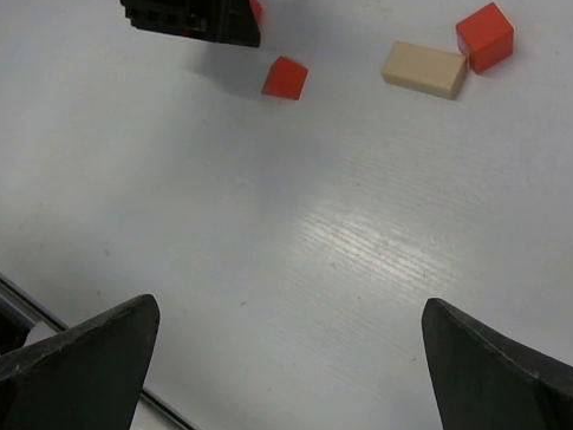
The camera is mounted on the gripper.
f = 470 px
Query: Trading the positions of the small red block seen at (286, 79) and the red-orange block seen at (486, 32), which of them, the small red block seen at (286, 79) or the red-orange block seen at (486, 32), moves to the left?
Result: The red-orange block
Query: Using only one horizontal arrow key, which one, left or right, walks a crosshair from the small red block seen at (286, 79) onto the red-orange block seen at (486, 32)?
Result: Right
